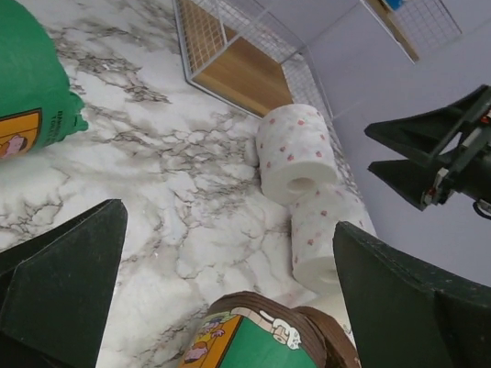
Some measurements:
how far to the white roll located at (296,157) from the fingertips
The white roll located at (296,157) lies roughly 354 mm from the fingertips.
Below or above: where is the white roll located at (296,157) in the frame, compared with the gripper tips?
The white roll located at (296,157) appears above the gripper tips in the frame.
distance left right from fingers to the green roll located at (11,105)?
The lateral offset of the green roll located at (11,105) from the gripper fingertips is 134 mm left.
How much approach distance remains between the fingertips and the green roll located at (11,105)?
Counting only the direction the gripper points, the green roll located at (11,105) is ahead of the jaw tips by 95 mm.
